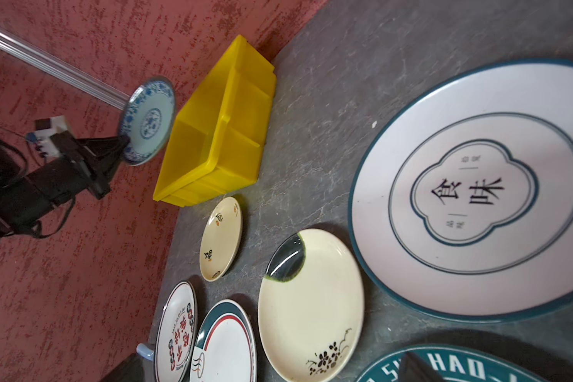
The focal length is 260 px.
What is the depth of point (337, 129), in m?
0.339
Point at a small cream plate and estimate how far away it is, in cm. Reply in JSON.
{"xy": [223, 229], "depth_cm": 51.8}
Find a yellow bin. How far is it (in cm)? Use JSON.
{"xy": [221, 126], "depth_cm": 41.3}
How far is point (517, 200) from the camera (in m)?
0.171
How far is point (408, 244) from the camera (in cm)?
22.0
